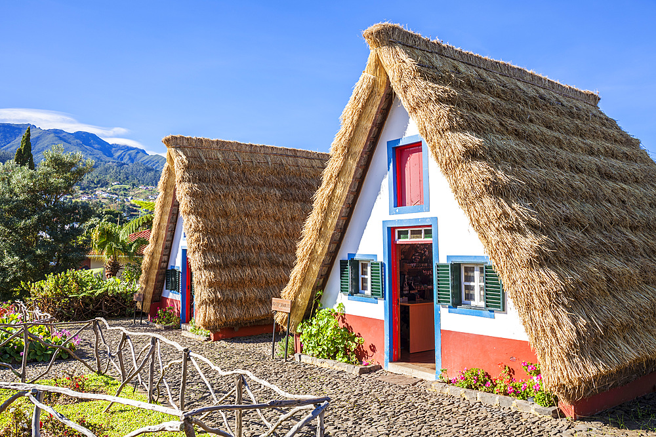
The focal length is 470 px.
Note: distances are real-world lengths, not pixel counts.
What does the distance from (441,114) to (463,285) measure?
2870 millimetres

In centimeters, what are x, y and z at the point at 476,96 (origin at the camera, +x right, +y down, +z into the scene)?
(262, -215, 827)

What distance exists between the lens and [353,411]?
6.85 metres

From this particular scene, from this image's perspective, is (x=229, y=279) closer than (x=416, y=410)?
No

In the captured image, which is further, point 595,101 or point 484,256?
point 595,101

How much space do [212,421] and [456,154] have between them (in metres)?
5.25

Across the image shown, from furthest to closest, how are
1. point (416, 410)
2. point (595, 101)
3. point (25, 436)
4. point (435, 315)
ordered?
point (595, 101) → point (435, 315) → point (416, 410) → point (25, 436)

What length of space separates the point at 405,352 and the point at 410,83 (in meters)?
5.73

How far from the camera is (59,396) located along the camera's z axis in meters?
7.70

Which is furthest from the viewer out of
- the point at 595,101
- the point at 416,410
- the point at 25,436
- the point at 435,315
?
the point at 595,101

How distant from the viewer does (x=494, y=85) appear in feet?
29.3

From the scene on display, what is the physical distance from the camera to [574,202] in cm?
744

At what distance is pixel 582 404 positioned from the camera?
624 cm

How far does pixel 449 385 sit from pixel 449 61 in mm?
5856

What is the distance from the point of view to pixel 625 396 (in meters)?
7.11

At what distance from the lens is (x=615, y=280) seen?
674 centimetres

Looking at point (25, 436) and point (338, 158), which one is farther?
point (338, 158)

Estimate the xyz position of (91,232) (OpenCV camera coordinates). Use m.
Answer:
(-10.84, 0.66, 21.48)

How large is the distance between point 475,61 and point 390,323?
5.64 meters

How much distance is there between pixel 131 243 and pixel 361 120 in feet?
49.7

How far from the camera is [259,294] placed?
1303cm

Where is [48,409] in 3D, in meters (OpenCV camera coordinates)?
(-2.31, 1.59, 3.88)

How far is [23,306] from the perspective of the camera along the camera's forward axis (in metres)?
11.7
